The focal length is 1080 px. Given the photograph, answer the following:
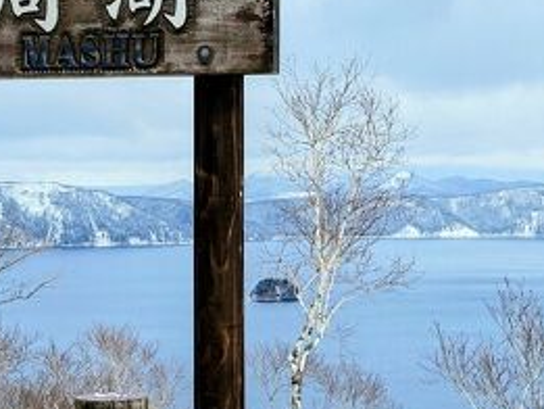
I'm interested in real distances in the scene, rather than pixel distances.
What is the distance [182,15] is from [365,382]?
27.3 m

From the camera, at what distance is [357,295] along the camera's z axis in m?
16.1

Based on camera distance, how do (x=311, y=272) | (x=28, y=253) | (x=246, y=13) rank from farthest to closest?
(x=28, y=253) > (x=311, y=272) > (x=246, y=13)

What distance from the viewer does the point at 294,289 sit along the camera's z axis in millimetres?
15548

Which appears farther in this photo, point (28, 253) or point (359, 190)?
point (28, 253)

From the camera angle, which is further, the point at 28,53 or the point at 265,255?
the point at 265,255

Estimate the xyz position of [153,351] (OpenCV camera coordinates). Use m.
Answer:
(-3.71, 4.56, 33.82)

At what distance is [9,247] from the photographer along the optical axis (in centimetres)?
2186

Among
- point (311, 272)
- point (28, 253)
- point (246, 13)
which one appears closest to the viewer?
point (246, 13)

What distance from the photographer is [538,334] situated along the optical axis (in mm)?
21107

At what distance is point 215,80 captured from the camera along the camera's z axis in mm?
2871

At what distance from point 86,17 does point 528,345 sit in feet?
61.2

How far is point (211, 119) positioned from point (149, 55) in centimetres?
25

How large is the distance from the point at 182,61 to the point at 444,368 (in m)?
19.8

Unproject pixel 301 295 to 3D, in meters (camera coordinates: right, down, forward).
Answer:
(0.42, 1.29, 15.55)

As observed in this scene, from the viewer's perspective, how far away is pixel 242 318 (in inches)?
109

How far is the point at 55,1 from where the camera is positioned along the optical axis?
3.00 m

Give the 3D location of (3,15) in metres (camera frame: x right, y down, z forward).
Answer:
(-0.77, -0.54, 3.05)

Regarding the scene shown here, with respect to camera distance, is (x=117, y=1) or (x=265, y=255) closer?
(x=117, y=1)

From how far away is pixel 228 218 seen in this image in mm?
2805

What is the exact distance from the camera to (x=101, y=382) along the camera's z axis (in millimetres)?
29989

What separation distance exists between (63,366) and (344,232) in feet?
56.7

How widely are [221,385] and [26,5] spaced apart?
1196mm
